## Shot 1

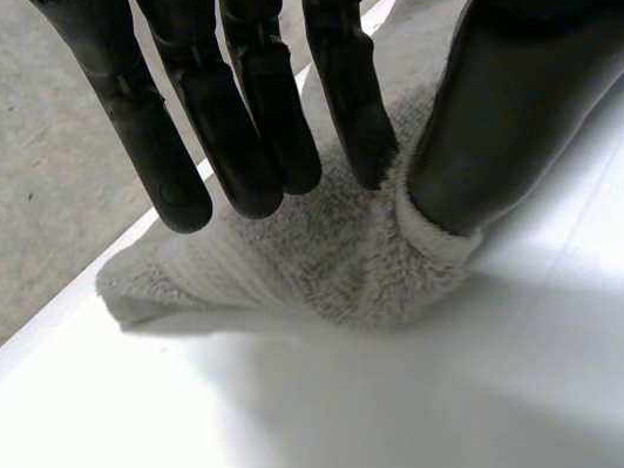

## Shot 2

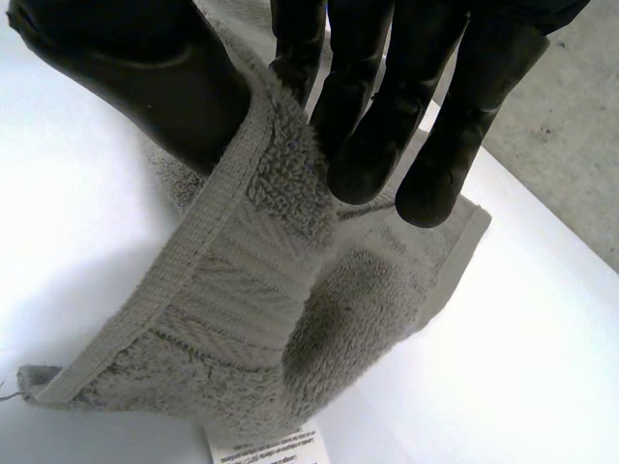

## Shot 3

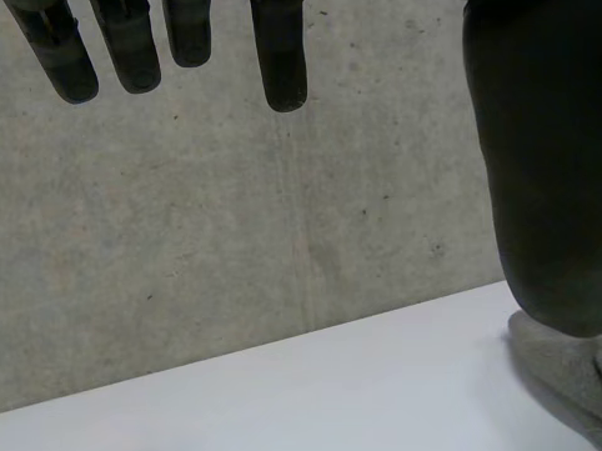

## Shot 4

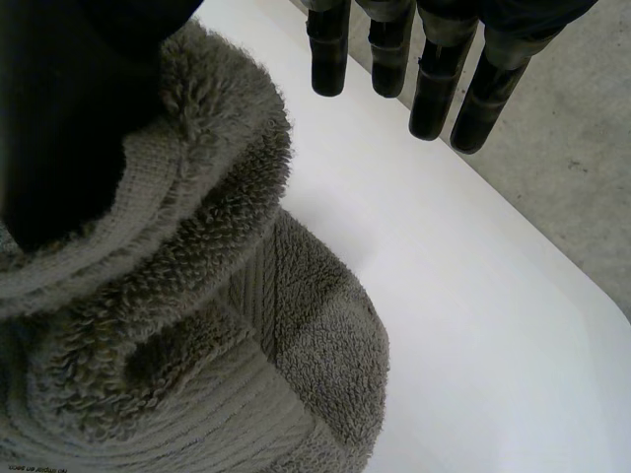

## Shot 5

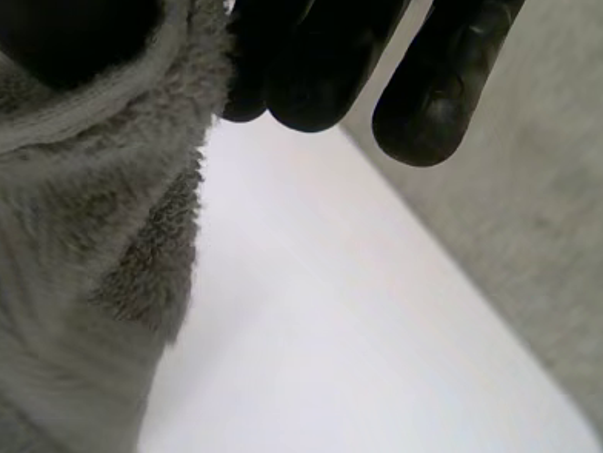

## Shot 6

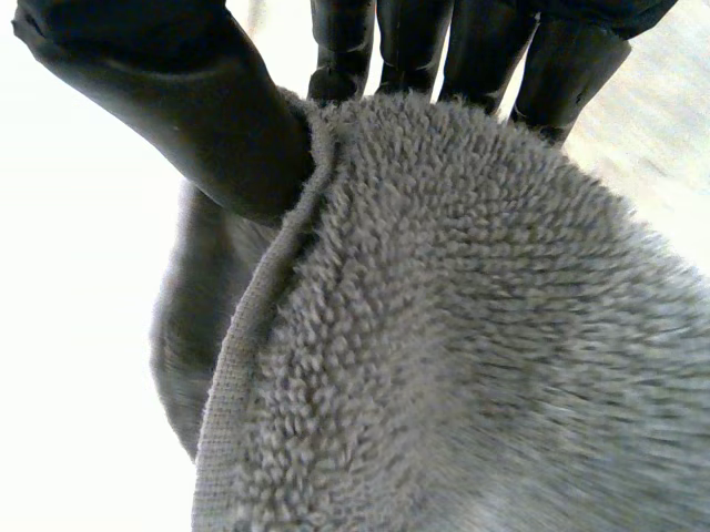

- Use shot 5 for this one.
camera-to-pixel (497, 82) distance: 26 inches
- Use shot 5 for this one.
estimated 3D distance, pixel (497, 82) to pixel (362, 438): 16 inches
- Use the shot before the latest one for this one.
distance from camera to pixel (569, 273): 28 inches
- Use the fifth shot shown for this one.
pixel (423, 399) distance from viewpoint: 22 inches
